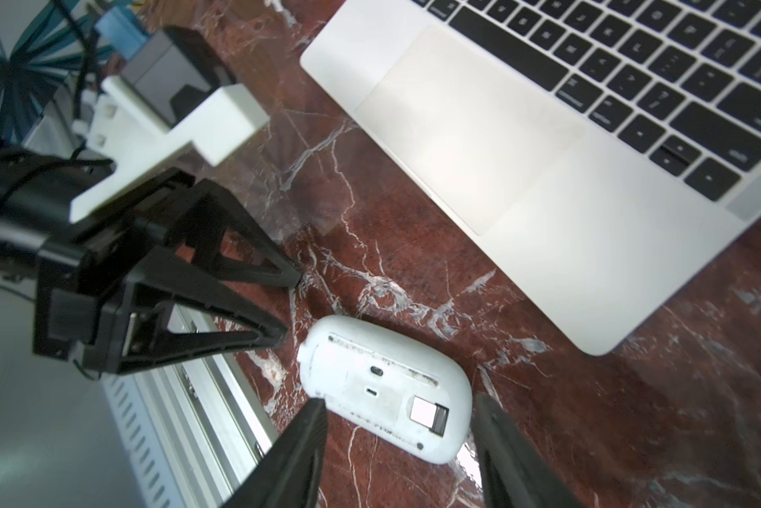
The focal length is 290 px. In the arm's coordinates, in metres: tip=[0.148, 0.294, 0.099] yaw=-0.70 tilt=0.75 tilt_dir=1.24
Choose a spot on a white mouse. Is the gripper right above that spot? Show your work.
White mouse: pixel (387, 382)
Going straight down, the gripper lands at: (437, 377)
Offset right in the image ≈ -0.030 m
Offset up in the image ≈ -0.005 m
Image right, in the arm's axes = (cos(yaw), sin(yaw)) = (cos(-0.70), sin(-0.70)) = (0.765, -0.644)
Image up, in the arm's axes = (-sin(yaw), cos(yaw)) = (0.644, 0.765)
Move = offset right × image right + offset up × image up = -0.030 × (0.765, -0.644) + (-0.005) × (0.644, 0.765) = (-0.026, 0.015) m
Target = tip + move = (0.148, 0.294) + (-0.026, 0.015) = (0.122, 0.309) m
Length of the move = √((-0.026)² + 0.015²) = 0.030 m
Lined up (within 0.02 m)? 0.030 ≥ 0.02, so no
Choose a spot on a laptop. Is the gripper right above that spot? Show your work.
Laptop: pixel (601, 133)
Going straight down, the gripper lands at: (437, 377)
Offset right in the image ≈ 0.094 m
Offset up in the image ≈ 0.126 m
Image right, in the arm's axes = (cos(yaw), sin(yaw)) = (cos(-0.70), sin(-0.70)) = (0.765, -0.644)
Image up, in the arm's axes = (-sin(yaw), cos(yaw)) = (0.644, 0.765)
Move = offset right × image right + offset up × image up = 0.094 × (0.765, -0.644) + 0.126 × (0.644, 0.765) = (0.153, 0.036) m
Target = tip + move = (0.148, 0.294) + (0.153, 0.036) = (0.301, 0.330) m
Length of the move = √(0.153² + 0.036²) = 0.157 m
Lined up (within 0.02 m)? 0.157 ≥ 0.02, so no
